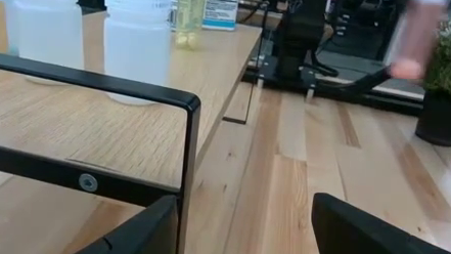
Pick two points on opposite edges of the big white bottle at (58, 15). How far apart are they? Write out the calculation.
Real span ≈ 3.1 cm
Endpoints: (18, 19), (81, 13)
Apparent span = √((81 − 18)² + (19 − 13)²) = 63 px
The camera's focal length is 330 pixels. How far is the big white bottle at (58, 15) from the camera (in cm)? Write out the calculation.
Distance = focal length × real span ÷ apparent span = 330 × 3.1 ÷ 63 = 16.2 cm
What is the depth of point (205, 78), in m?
0.229
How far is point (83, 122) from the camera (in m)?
0.152
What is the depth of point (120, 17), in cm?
15.2
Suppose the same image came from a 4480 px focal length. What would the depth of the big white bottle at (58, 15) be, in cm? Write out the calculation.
Distance = focal length × real span ÷ apparent span = 4480 × 3.1 ÷ 63 = 220.4 cm
